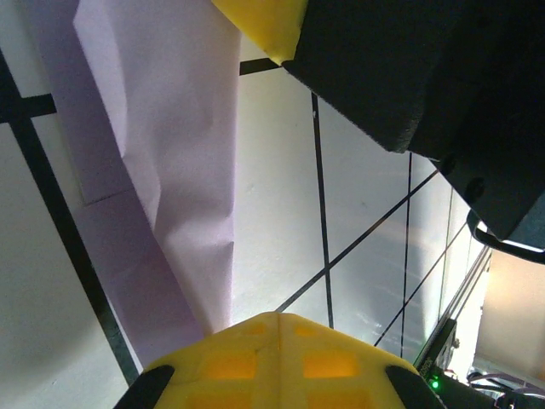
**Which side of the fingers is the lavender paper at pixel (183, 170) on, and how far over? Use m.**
0.027 left

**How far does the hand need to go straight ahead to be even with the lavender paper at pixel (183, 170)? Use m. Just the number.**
0.025

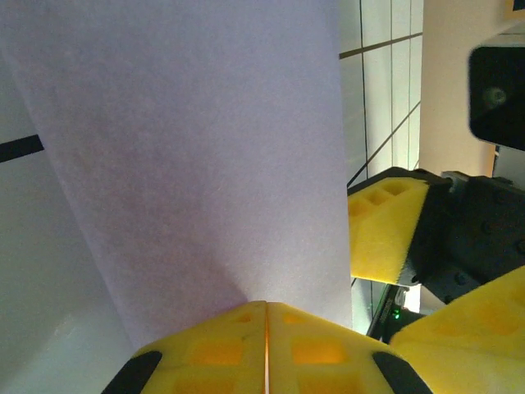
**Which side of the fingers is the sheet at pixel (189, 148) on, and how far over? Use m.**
0.023 left

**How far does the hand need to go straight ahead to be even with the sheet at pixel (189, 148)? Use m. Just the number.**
0.025

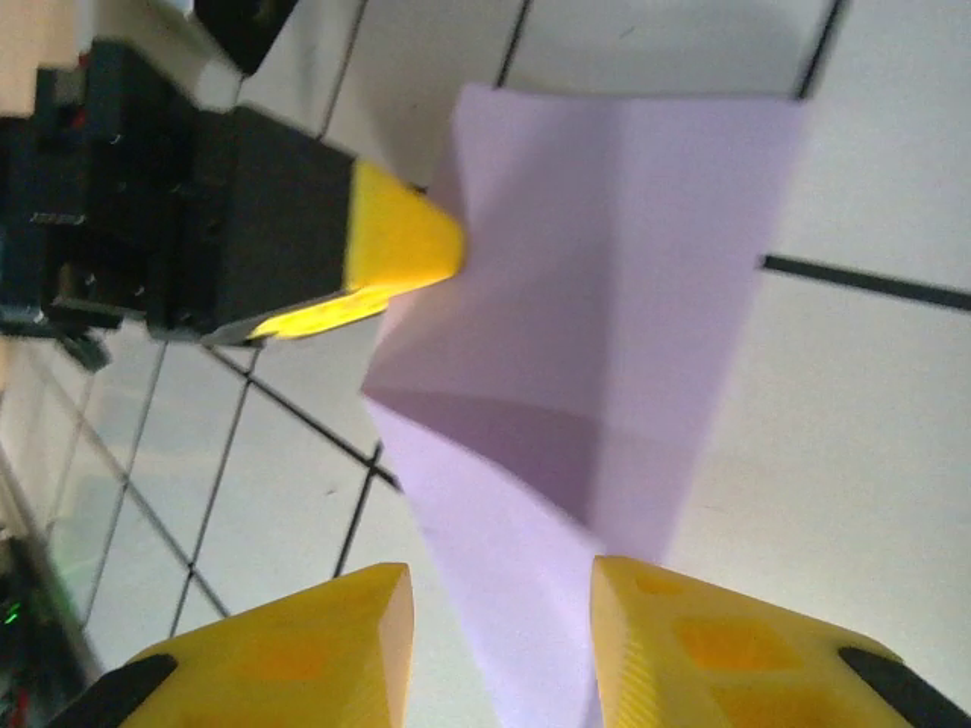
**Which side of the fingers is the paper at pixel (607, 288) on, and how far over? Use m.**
0.032 right

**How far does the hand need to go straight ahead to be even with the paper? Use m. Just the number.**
0.092

